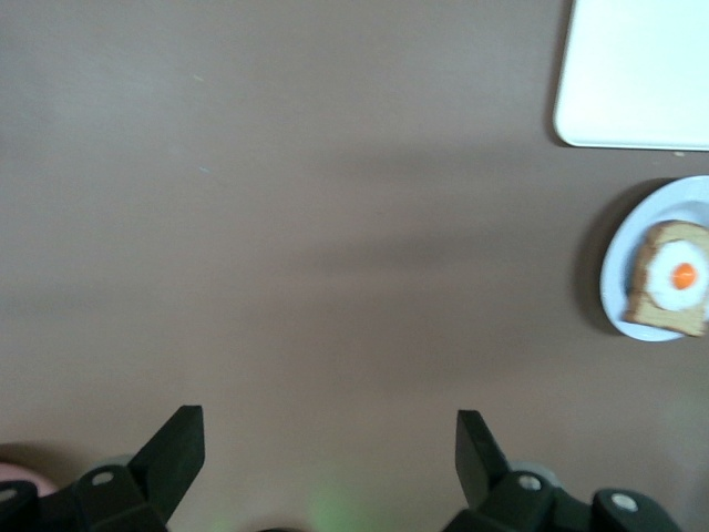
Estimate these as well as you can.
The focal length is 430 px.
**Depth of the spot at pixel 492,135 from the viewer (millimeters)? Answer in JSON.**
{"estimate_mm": 477}

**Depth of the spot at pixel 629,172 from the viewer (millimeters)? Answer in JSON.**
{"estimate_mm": 523}

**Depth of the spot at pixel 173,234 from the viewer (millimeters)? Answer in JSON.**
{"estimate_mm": 449}

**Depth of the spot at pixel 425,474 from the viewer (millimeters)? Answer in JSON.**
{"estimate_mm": 622}

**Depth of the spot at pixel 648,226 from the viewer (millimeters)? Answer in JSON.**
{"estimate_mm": 539}

